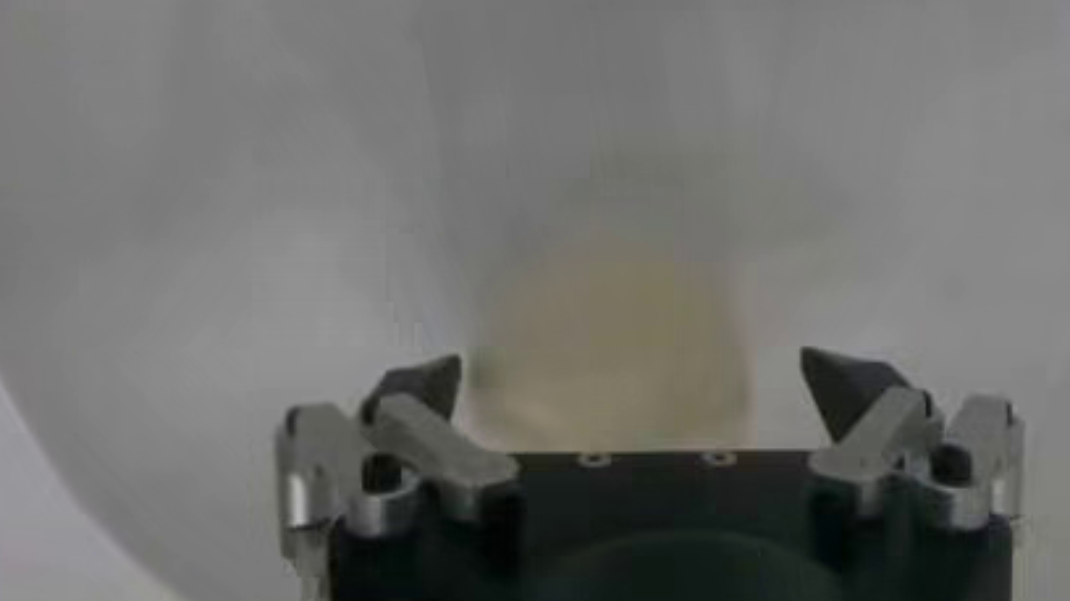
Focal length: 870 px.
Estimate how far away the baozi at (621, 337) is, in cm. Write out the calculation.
Real size: about 7.6 cm
Opposite edges: (480, 333), (740, 341)
Apparent size = sqrt((740 - 480)^2 + (341 - 333)^2) = 260 px
Distance from the camera = focal length * real size / apparent size = 870 * 7.6 / 260 = 25.4 cm
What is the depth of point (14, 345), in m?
0.20
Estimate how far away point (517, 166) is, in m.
0.23
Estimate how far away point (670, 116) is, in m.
0.24
